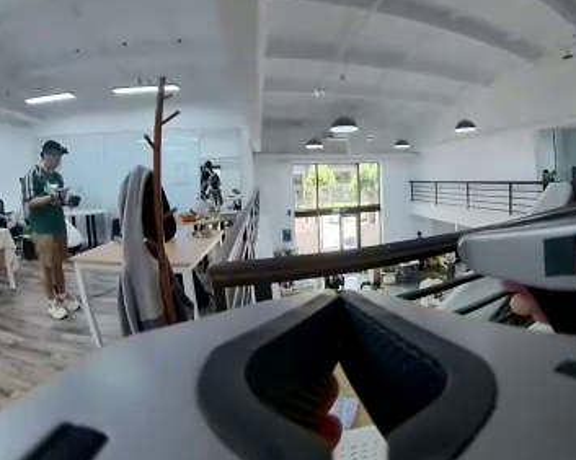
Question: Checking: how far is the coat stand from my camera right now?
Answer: It's about 0.96 m away.

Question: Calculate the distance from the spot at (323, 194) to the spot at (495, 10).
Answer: Somewhere around 5.88 m.

